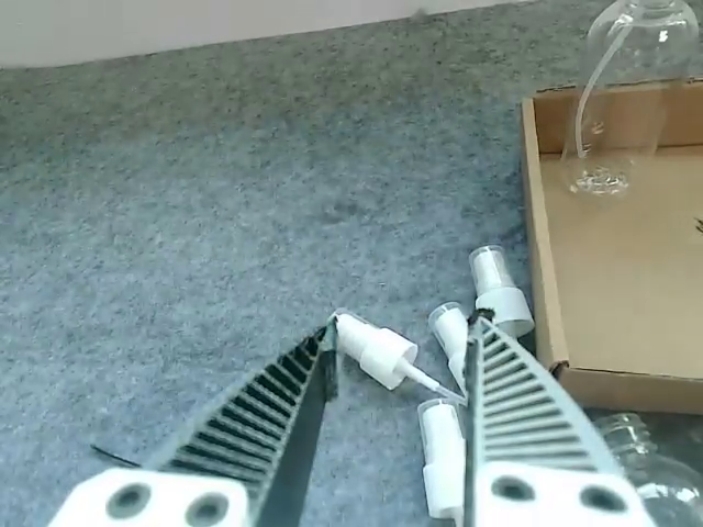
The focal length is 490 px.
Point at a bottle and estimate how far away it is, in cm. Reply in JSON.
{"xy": [640, 41], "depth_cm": 19.7}
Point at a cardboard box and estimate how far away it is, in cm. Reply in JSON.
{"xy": [618, 262], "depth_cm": 23.8}
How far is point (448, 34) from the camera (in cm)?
37.3
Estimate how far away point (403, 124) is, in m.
0.326
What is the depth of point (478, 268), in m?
0.234
